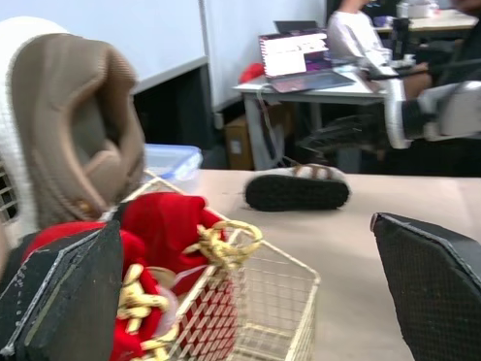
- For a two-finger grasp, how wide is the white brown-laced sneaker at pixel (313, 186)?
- Edge to edge, the white brown-laced sneaker at pixel (313, 186) spans 6.5 cm.
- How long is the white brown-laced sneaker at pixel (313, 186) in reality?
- The physical length of the white brown-laced sneaker at pixel (313, 186) comes to roughly 14.7 cm.
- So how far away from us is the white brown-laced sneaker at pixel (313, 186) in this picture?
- The white brown-laced sneaker at pixel (313, 186) has a depth from the camera of 54.8 cm.
